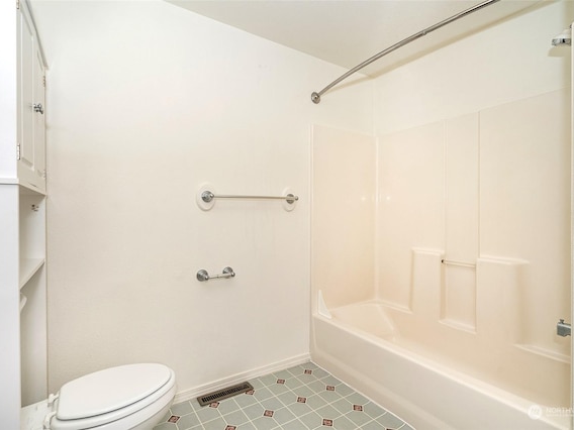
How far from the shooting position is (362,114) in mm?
2620

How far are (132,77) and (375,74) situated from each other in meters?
1.96

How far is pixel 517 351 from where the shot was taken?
5.97 feet

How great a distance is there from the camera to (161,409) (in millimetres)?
1245

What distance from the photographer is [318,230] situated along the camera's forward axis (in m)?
2.33

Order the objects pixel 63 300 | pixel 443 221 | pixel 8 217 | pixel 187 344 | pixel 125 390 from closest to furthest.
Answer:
pixel 8 217 < pixel 125 390 < pixel 63 300 < pixel 187 344 < pixel 443 221

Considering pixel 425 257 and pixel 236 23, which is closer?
pixel 236 23

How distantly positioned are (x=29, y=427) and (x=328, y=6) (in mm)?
2466

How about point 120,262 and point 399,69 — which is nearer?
point 120,262

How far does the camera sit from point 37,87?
4.07 ft

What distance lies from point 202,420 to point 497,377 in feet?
5.86

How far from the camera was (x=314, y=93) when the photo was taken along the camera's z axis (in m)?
2.29

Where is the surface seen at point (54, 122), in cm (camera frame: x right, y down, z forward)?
(-114, -45, 144)

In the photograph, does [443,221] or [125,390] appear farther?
[443,221]

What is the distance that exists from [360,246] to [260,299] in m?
1.00

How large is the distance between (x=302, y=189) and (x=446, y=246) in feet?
3.63

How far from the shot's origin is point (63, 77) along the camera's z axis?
1457 millimetres

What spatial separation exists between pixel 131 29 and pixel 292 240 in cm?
161

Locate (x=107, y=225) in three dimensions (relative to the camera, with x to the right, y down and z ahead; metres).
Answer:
(-0.95, 0.06, 1.56)

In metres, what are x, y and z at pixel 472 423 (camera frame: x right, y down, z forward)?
(0.80, 0.90, 1.32)

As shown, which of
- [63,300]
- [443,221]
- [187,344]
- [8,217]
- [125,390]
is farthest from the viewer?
[443,221]

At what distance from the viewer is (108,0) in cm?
155

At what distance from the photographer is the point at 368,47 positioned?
87.2 inches
